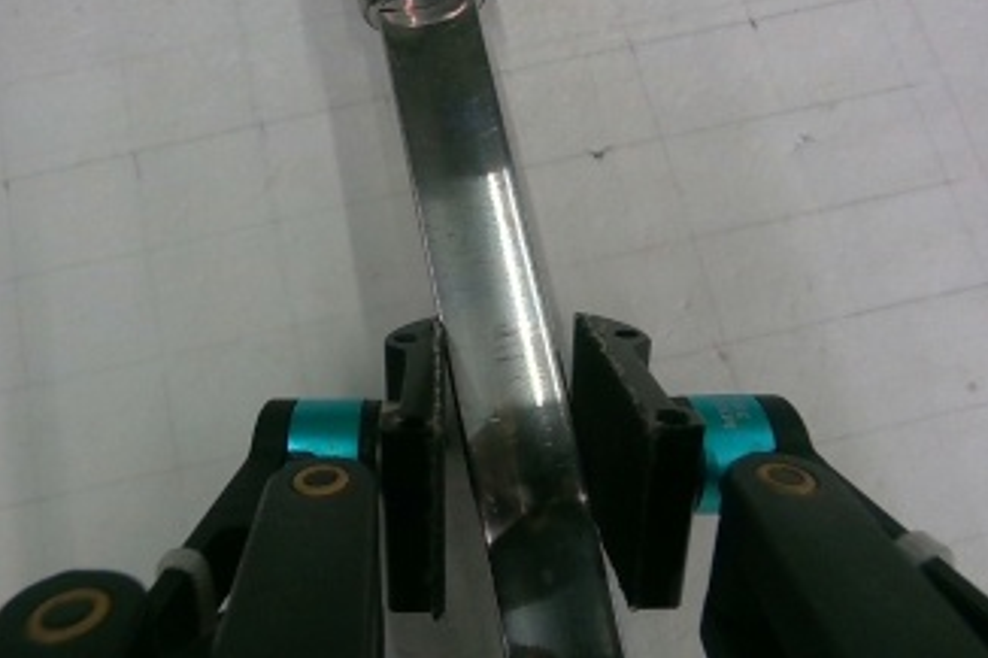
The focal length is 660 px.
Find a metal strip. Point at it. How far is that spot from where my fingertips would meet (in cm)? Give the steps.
Where the fingertips would meet: pixel (493, 386), depth ≈ 11.2 cm
Metal strip: pixel (492, 289), depth ≈ 9.2 cm
Forward = object depth − fingertip depth = 9.2 − 11.2 = -2.0 cm
Right of the fingertips ≈ -0.2 cm
Down from the fingertips ≈ -1.5 cm
Distance = √(forward² + right² + down²) = √((-2.0)² + (-0.2)² + (-1.5)²) = 2.5 cm
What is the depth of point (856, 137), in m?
0.120
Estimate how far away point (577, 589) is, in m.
0.081
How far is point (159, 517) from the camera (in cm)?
11.0
